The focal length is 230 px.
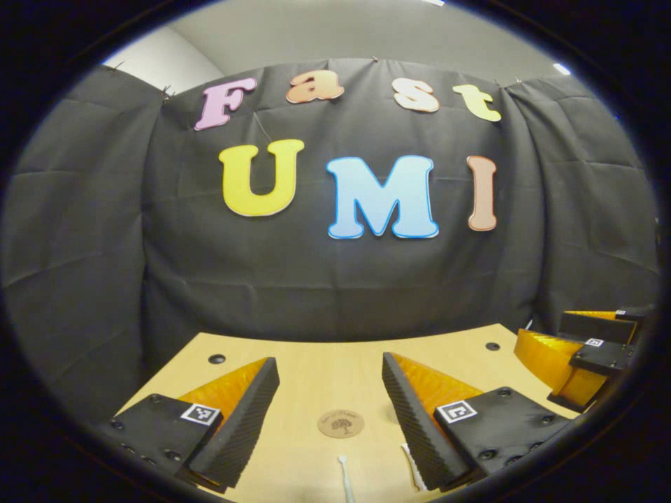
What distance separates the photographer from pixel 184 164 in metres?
0.615

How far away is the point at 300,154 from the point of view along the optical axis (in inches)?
24.18

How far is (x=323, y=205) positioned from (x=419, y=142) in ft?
1.251

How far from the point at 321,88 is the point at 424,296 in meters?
0.868

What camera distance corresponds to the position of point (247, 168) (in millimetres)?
619

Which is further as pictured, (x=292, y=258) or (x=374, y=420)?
(x=292, y=258)

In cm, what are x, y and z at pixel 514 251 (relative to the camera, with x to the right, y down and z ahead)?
(61.2, -0.7, 58.4)

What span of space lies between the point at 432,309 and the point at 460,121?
755 mm

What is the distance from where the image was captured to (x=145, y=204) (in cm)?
61.3

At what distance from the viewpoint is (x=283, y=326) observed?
2.200 feet

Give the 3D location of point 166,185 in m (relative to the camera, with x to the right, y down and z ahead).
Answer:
(-0.619, -0.283, 0.615)

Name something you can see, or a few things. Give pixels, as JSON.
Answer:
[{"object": "round brown coaster", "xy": [341, 423]}, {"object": "white toothbrush", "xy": [347, 480]}]

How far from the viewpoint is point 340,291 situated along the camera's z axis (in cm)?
66.1

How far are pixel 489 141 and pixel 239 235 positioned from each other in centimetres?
94.3

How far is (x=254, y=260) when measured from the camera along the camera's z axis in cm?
65.1

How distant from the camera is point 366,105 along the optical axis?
57.5 centimetres
